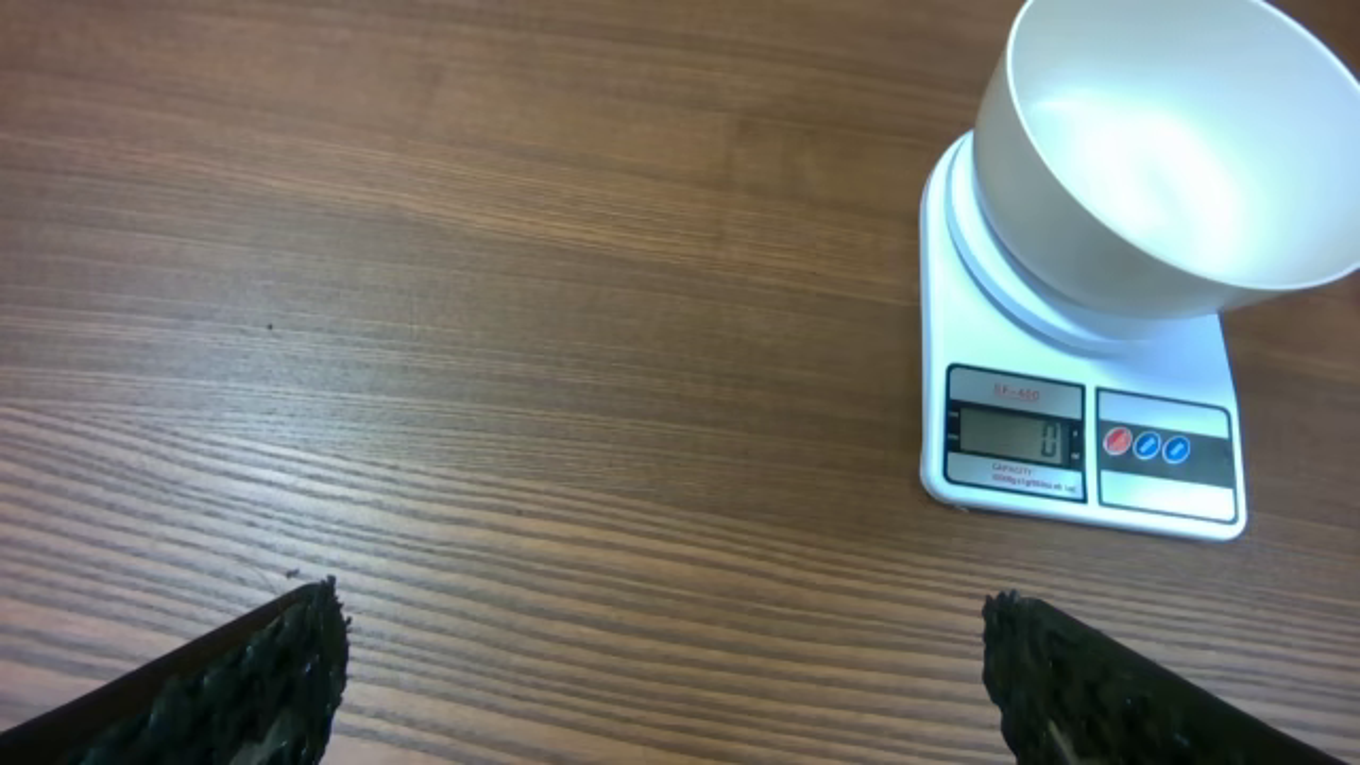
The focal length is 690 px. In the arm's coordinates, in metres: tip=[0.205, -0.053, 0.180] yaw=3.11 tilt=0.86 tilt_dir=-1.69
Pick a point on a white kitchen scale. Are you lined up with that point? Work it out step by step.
White kitchen scale: at (1084, 434)
Where the gripper would land if lowered straight down: (627, 658)
Gap right in the image ≈ 0.203 m
Gap up in the image ≈ 0.095 m
Image right, in the arm's axes = (cos(yaw), sin(yaw)) = (cos(3.11), sin(3.11)) = (-1.000, 0.032)
Image up, in the arm's axes = (-sin(yaw), cos(yaw)) = (-0.032, -1.000)
Move = gap right × image right + gap up × image up = 0.203 × (-1.000, 0.032) + 0.095 × (-0.032, -1.000) = (-0.206, -0.089) m
Goal = tip + move = (0.205, -0.053) + (-0.206, -0.089) = (-0.001, -0.142) m
Distance to move = √((-0.206)² + (-0.089)²) = 0.224 m
Lined up (within 0.02 m)? 0.224 ≥ 0.02, so no
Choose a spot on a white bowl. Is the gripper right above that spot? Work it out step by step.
White bowl: at (1169, 139)
Where the gripper would land if lowered straight down: (627, 658)
Gap right in the image ≈ 0.263 m
Gap up in the image ≈ 0.245 m
Image right, in the arm's axes = (cos(yaw), sin(yaw)) = (cos(3.11), sin(3.11)) = (-1.000, 0.032)
Image up, in the arm's axes = (-sin(yaw), cos(yaw)) = (-0.032, -1.000)
Move = gap right × image right + gap up × image up = 0.263 × (-1.000, 0.032) + 0.245 × (-0.032, -1.000) = (-0.271, -0.237) m
Goal = tip + move = (0.205, -0.053) + (-0.271, -0.237) = (-0.066, -0.290) m
Distance to move = √((-0.271)² + (-0.237)²) = 0.360 m
Lined up (within 0.02 m)? 0.360 ≥ 0.02, so no
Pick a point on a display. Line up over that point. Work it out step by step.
Display: at (1004, 434)
Where the gripper would land if lowered straight down: (627, 658)
Gap right in the image ≈ 0.163 m
Gap up in the image ≈ 0.094 m
Image right, in the arm's axes = (cos(yaw), sin(yaw)) = (cos(3.11), sin(3.11)) = (-1.000, 0.032)
Image up, in the arm's axes = (-sin(yaw), cos(yaw)) = (-0.032, -1.000)
Move = gap right × image right + gap up × image up = 0.163 × (-1.000, 0.032) + 0.094 × (-0.032, -1.000) = (-0.166, -0.089) m
Goal = tip + move = (0.205, -0.053) + (-0.166, -0.089) = (0.039, -0.142) m
Distance to move = √((-0.166)² + (-0.089)²) = 0.188 m
Lined up to begin with (within 0.02 m)? 0.188 ≥ 0.02, so no
